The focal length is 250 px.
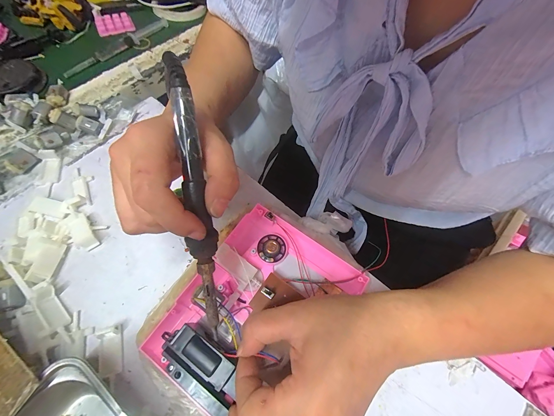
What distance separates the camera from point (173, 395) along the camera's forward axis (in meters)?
0.203

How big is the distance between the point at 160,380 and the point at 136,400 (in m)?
0.040

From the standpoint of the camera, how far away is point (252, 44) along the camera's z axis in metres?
0.302

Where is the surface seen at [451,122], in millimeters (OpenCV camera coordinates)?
(128, -63, 184)

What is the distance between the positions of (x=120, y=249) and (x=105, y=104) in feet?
0.707

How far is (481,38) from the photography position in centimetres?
15.0

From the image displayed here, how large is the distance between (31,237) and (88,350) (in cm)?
13.5

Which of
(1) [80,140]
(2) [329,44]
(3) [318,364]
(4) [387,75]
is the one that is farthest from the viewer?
(1) [80,140]

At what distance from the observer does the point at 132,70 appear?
37.4 cm

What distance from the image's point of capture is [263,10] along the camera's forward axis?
0.273m

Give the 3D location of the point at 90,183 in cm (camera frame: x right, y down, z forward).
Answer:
(-23.1, -3.1, 31.1)

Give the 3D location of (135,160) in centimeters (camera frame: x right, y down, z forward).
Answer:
(-8.2, -2.8, 14.6)

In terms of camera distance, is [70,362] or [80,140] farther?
[80,140]

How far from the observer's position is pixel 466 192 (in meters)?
0.221

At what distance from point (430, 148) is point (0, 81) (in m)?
0.552

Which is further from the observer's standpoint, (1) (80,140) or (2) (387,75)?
(1) (80,140)

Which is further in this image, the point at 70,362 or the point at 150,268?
the point at 150,268

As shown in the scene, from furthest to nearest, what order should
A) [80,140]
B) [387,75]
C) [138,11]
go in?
[138,11] → [80,140] → [387,75]

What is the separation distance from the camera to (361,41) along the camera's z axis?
0.189 meters

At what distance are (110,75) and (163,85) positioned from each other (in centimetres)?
7.2

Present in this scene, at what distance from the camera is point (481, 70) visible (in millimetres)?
155

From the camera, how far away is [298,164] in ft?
1.282

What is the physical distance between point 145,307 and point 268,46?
0.316 meters
